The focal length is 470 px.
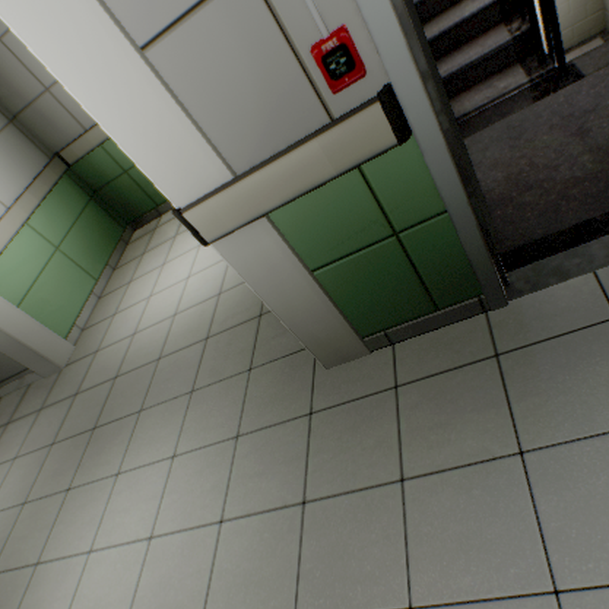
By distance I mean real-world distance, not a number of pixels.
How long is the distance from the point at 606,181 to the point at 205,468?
265 cm

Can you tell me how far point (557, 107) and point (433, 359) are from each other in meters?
2.00

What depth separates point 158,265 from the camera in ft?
17.1

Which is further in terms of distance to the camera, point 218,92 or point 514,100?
point 514,100

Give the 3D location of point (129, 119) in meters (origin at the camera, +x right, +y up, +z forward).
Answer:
(-0.59, 0.62, 1.78)

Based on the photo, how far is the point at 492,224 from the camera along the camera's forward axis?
259 cm

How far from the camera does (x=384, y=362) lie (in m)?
2.40

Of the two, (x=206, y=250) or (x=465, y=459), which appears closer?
(x=465, y=459)

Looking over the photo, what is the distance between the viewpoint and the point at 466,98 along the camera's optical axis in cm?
343

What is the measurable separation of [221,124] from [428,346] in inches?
52.8

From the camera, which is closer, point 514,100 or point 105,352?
point 514,100

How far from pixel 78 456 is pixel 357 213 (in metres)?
2.87

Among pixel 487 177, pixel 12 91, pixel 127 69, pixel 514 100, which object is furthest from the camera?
pixel 12 91

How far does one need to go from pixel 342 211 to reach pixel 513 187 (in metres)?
1.37

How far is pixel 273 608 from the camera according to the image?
181 centimetres

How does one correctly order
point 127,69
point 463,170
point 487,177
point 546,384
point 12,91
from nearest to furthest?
point 127,69 < point 546,384 < point 463,170 < point 487,177 < point 12,91

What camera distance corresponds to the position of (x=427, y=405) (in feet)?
6.77

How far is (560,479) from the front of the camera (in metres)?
1.52

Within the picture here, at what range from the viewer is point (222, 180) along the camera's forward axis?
1903mm

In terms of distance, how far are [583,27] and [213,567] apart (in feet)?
26.9

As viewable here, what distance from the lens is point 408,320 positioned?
2.35 metres

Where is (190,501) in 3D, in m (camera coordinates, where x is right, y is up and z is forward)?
(-0.62, -1.10, 2.52)

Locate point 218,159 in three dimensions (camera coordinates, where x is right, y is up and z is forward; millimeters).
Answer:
(-304, 514, 1850)
